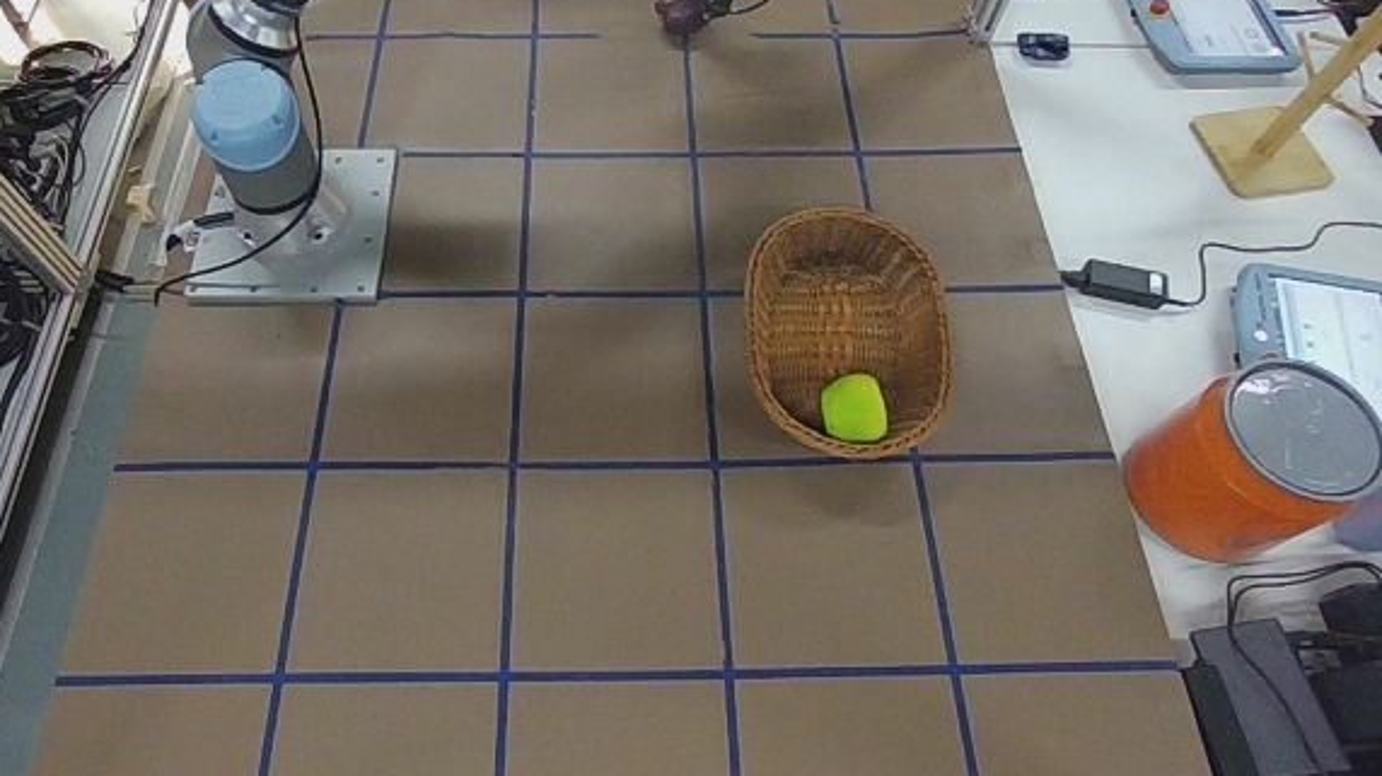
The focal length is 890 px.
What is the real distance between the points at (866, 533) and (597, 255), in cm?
49.5
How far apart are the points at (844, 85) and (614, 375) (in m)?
0.607
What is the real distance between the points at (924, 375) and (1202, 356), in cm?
46.2
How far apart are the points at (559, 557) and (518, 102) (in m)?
0.698
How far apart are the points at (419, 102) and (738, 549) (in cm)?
80.7
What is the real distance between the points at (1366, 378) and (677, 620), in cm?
97.3
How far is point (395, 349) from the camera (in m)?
1.145
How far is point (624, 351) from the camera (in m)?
1.139
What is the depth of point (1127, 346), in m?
1.222
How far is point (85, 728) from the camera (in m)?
0.922
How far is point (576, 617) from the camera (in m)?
0.976
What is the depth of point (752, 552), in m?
1.009
